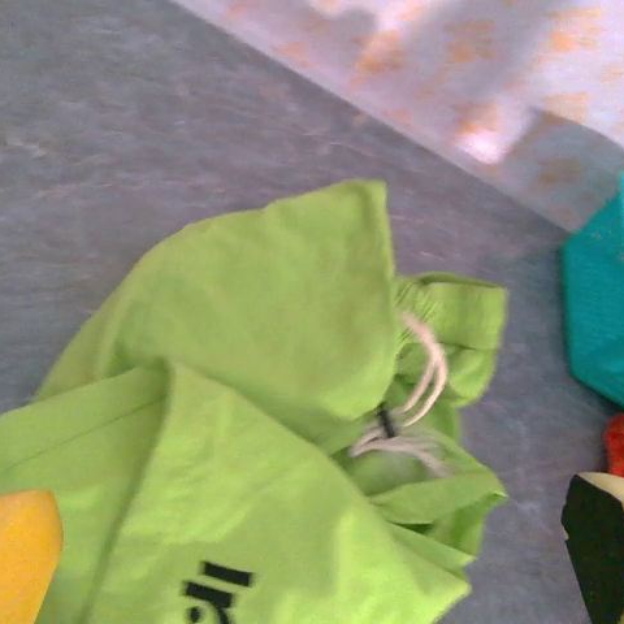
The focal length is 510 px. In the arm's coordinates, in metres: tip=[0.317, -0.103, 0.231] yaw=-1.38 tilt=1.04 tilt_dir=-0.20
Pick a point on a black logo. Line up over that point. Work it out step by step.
Black logo: at (221, 601)
Where the gripper would land: (119, 540)
Gap right in the picture ≈ 0.046 m
Gap up in the picture ≈ -0.022 m
Picture right, in the arm's axes = (cos(yaw), sin(yaw)) = (cos(-1.38), sin(-1.38)) = (0.190, -0.982)
Picture up, in the arm's axes = (-sin(yaw), cos(yaw)) = (0.982, 0.190)
Move = gap right × picture right + gap up × picture up = 0.046 × (0.190, -0.982) + (-0.022) × (0.982, 0.190) = (-0.013, -0.049) m
New position = tip + move = (0.317, -0.103) + (-0.013, -0.049) = (0.304, -0.152) m
Distance to move = √((-0.013)² + (-0.049)²) = 0.051 m
Lined up before the move (within 0.02 m)? 0.051 ≥ 0.02, so no
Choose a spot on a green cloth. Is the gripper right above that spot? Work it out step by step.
Green cloth: at (189, 429)
Where the gripper would land: (119, 540)
Gap right in the picture ≈ 0.021 m
Gap up in the picture ≈ 0.045 m
Picture right, in the arm's axes = (cos(yaw), sin(yaw)) = (cos(-1.38), sin(-1.38)) = (0.190, -0.982)
Picture up, in the arm's axes = (-sin(yaw), cos(yaw)) = (0.982, 0.190)
Move = gap right × picture right + gap up × picture up = 0.021 × (0.190, -0.982) + 0.045 × (0.982, 0.190) = (0.048, -0.012) m
New position = tip + move = (0.317, -0.103) + (0.048, -0.012) = (0.365, -0.115) m
Distance to move = √(0.048² + (-0.012)²) = 0.049 m
Lined up (within 0.02 m)? 0.049 ≥ 0.02, so no
